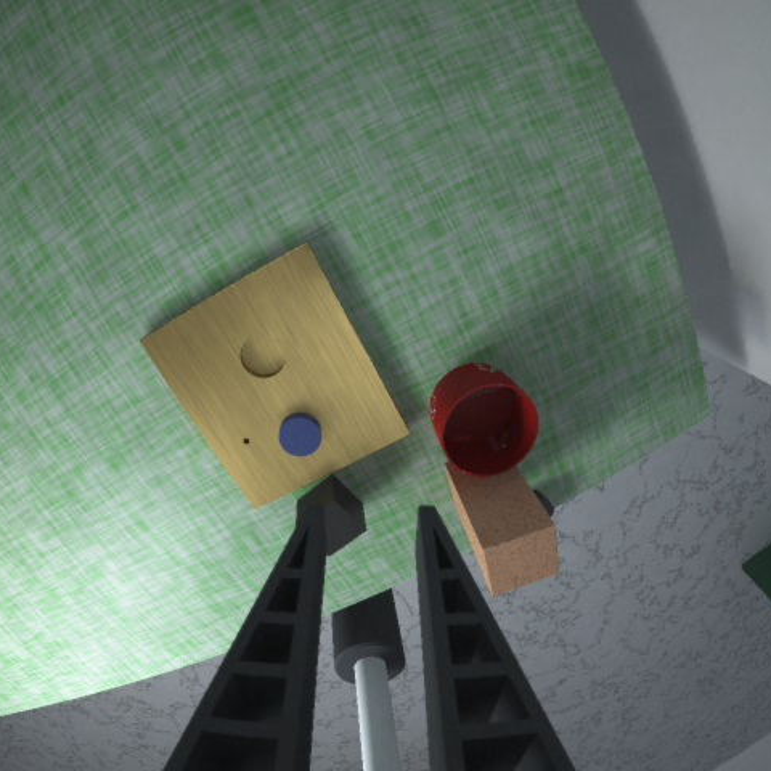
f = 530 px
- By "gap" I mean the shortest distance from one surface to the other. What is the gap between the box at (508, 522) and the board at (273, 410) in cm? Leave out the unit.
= 5.5
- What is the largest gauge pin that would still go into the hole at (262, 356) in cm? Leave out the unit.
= 4.0
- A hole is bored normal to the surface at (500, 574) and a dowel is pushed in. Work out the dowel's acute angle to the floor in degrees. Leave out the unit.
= 90
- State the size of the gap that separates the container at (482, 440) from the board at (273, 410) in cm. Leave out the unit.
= 2.2
